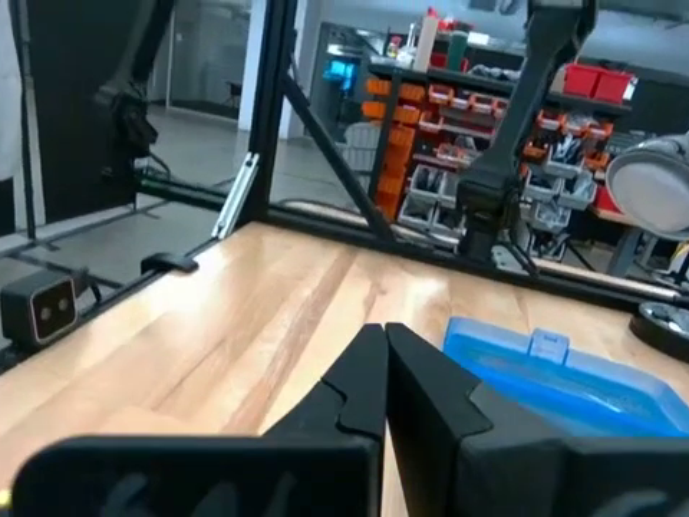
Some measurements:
What's the depth of the point at column 487, row 112 in this frame?
roughly 202 cm
What's the depth of the point at column 204, row 88 in this frame?
roughly 456 cm
What's the depth of the point at column 395, row 61 in this frame?
roughly 233 cm
What's the depth of the point at column 273, row 138 in this frame?
roughly 69 cm
What's the depth of the point at column 592, row 131 in this frame?
roughly 187 cm
What's the depth of the point at column 438, row 382 in this frame?
roughly 7 cm
